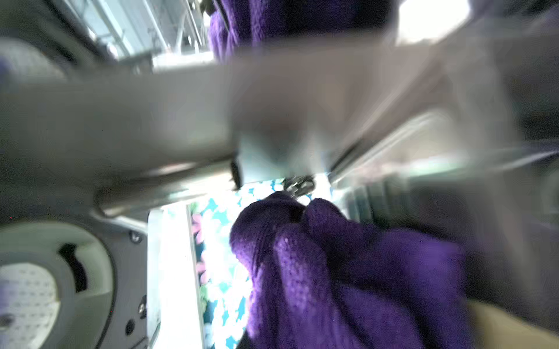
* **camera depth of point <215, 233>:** 632mm.
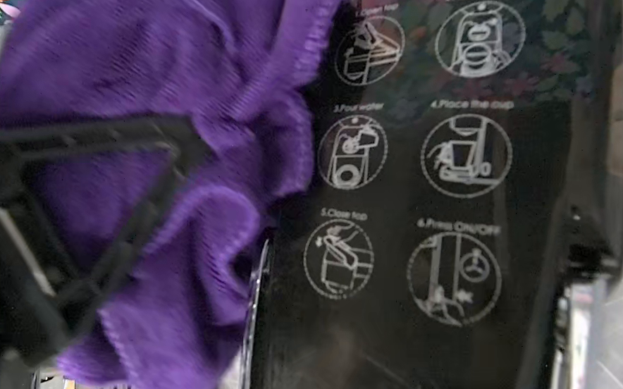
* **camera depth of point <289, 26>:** 159mm.
